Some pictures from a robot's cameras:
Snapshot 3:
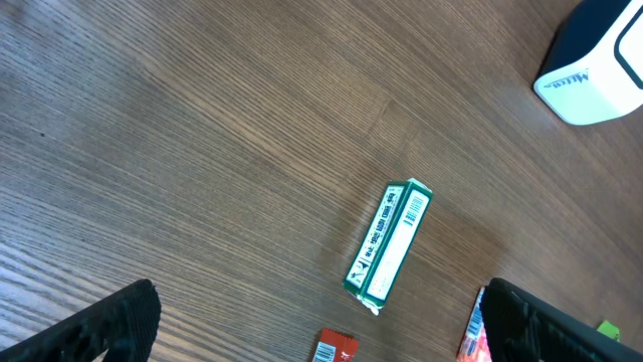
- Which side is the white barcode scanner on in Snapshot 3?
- right
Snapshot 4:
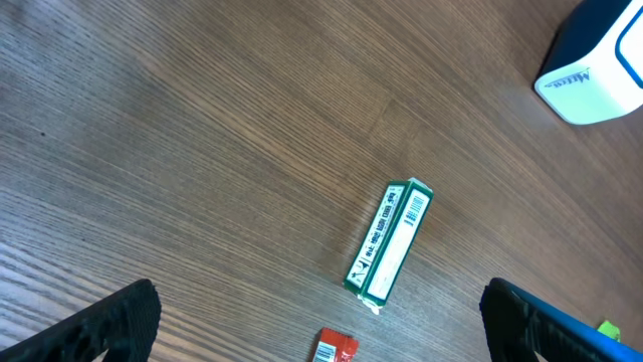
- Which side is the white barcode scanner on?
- right
